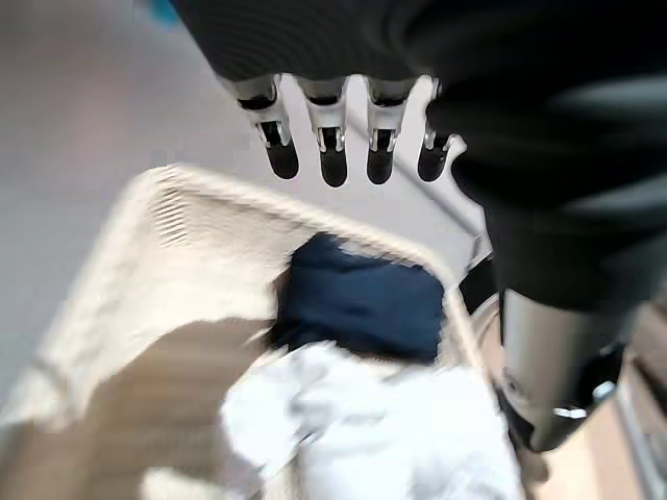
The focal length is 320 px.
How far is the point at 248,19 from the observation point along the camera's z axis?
0.065 m

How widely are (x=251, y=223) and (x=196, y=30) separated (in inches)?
10.07

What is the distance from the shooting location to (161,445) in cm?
21.8

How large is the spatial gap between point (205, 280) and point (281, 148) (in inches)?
7.35

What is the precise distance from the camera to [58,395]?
17.7 centimetres

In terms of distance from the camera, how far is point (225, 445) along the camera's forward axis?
0.777 feet

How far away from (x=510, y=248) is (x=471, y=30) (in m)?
0.038

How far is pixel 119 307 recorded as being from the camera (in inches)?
9.49

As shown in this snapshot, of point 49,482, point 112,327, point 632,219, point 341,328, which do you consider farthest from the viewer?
point 341,328

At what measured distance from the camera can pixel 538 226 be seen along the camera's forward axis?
57 mm

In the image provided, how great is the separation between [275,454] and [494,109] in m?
0.239

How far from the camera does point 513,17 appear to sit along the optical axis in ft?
0.141

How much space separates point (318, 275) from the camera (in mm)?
332

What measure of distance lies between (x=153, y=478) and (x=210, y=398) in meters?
0.057

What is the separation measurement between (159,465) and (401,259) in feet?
0.988

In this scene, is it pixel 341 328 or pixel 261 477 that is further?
pixel 341 328

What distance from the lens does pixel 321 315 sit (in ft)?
1.027

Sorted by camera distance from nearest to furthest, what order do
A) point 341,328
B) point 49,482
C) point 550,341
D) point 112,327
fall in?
point 550,341
point 49,482
point 112,327
point 341,328

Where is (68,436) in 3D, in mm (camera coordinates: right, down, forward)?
(-154, 96, 184)

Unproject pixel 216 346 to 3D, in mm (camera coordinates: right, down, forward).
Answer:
(-104, 65, 273)

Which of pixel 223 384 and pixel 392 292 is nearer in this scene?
pixel 223 384

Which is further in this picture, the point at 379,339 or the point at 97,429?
the point at 379,339

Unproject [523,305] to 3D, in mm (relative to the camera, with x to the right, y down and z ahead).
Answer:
(39, 8, 71)
